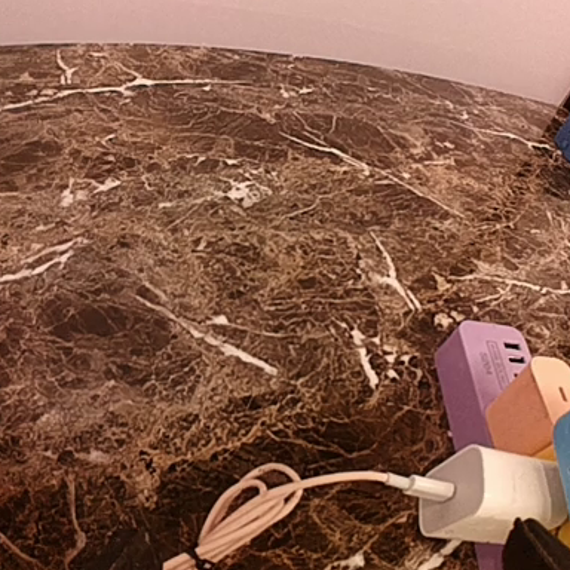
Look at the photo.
**Moving the gripper 10 centimetres ahead, are its fingertips carried past the purple power strip at column 480, row 358? True or false?**
false

**For reaching the purple power strip at column 480, row 358, does the white plug at column 503, row 487 go up or down in the picture?**
up

**Depth from the camera, the white plug at column 503, row 487 as reference: is the purple power strip at column 480, row 358 farther or closer?**
farther

**which way from the jaws is the purple power strip at column 480, row 358 in the image, right or left?**
right

**which direction does the white plug at column 503, row 487 need to go to line up with the gripper, right or left as seen in the picture?**
left

